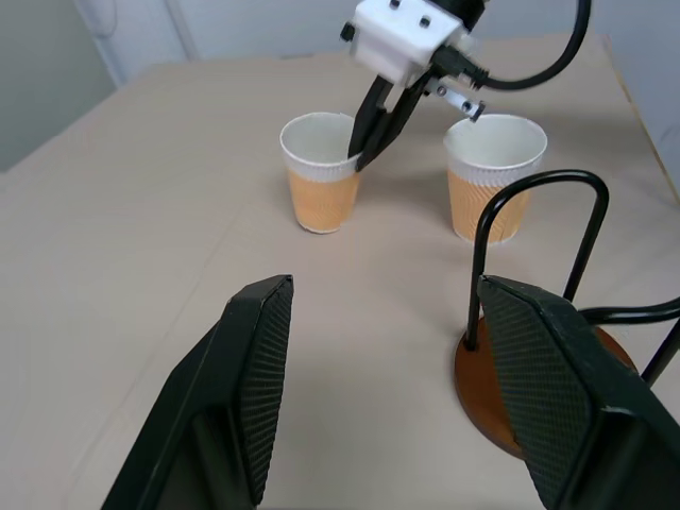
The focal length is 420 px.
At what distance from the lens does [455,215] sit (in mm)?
349

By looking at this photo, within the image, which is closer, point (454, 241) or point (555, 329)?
point (555, 329)

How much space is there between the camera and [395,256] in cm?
35.7

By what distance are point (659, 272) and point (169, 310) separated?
38.6 centimetres

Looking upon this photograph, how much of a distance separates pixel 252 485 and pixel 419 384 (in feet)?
0.727

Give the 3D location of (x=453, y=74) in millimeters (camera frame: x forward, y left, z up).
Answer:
(241, -65, 106)

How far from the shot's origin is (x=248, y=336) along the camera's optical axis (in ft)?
0.231

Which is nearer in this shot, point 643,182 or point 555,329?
point 555,329

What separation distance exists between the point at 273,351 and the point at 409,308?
24.7 cm

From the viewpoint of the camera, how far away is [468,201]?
0.324 metres

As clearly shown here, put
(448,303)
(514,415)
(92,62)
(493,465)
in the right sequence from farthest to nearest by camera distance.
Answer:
(92,62)
(448,303)
(493,465)
(514,415)

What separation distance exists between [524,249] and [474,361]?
0.396 feet

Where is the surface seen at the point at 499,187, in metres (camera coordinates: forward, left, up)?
(0.301, -0.115, 0.050)

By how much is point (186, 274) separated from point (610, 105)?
485 millimetres

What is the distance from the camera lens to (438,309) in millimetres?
313

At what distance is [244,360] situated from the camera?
0.067 m

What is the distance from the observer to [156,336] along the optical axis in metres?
0.339

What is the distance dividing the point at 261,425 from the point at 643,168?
44.2cm

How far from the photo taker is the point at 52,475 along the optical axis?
0.273 m

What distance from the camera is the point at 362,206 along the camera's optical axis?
0.406m

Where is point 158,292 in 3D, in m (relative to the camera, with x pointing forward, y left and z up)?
(0.372, 0.163, -0.032)

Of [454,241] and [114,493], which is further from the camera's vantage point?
[454,241]

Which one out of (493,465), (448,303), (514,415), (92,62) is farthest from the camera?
(92,62)
